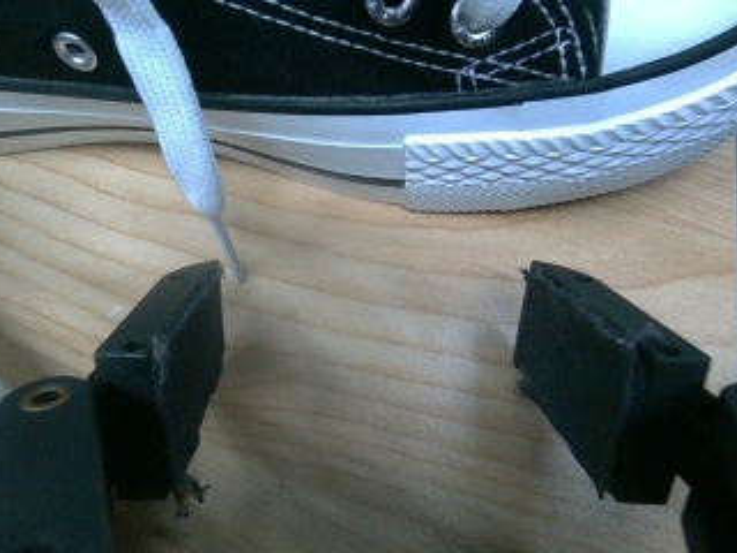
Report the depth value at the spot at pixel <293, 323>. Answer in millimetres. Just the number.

111

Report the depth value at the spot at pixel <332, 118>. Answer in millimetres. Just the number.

100

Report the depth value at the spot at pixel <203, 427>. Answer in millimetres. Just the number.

102

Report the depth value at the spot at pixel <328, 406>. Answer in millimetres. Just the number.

103

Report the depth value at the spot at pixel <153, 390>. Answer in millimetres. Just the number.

62

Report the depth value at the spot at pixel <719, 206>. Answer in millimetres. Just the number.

130

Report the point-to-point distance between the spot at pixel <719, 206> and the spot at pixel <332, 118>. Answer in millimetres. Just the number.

98

